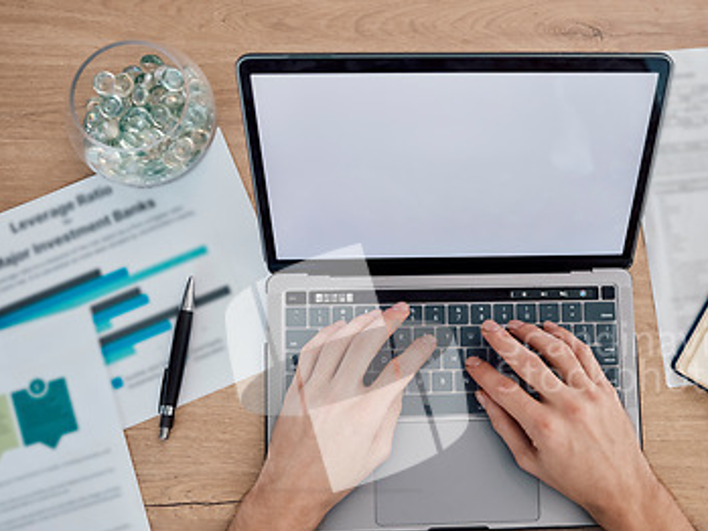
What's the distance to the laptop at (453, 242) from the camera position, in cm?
approximately 73.6cm

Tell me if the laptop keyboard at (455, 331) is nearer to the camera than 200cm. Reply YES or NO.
YES

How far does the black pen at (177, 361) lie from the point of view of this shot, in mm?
approximately 746mm

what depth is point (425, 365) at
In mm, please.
approximately 747mm

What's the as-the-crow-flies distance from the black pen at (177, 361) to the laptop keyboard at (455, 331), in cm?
approximately 21.8cm

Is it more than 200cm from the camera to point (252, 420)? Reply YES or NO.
NO

